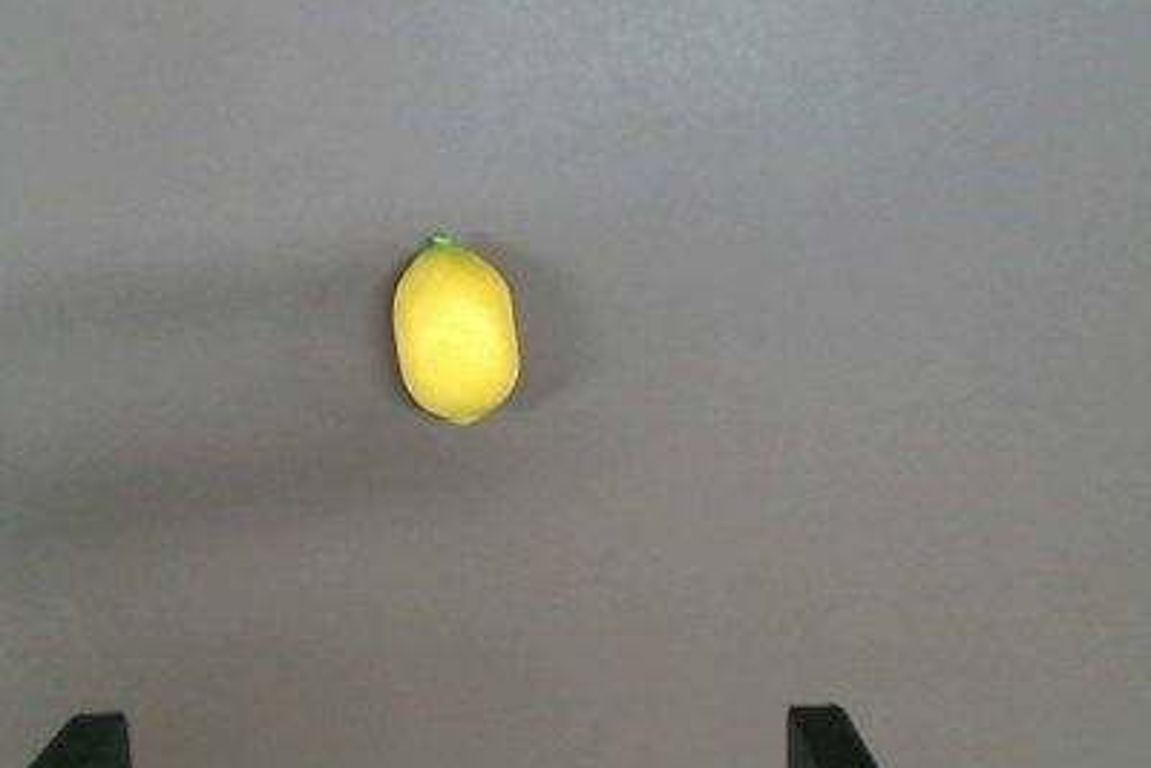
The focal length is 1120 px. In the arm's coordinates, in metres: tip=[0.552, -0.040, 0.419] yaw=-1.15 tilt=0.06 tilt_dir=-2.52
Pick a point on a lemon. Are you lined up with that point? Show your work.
Lemon: at (456, 320)
Going straight down, the gripper lands at: (496, 313)
Gap right in the image ≈ -0.019 m
Gap up in the image ≈ -0.003 m
Image right, in the arm's axes = (cos(yaw), sin(yaw)) = (cos(-1.15), sin(-1.15)) = (0.408, -0.913)
Image up, in the arm's axes = (-sin(yaw), cos(yaw)) = (0.913, 0.408)
Move = gap right × image right + gap up × image up = -0.019 × (0.408, -0.913) + (-0.003) × (0.913, 0.408) = (-0.010, 0.016) m
Target = tip + move = (0.552, -0.040) + (-0.010, 0.016) = (0.542, -0.024) m
Length of the move = √((-0.010)² + 0.016²) = 0.019 m
Lined up (within 0.02 m)? 0.019 < 0.02, so yes
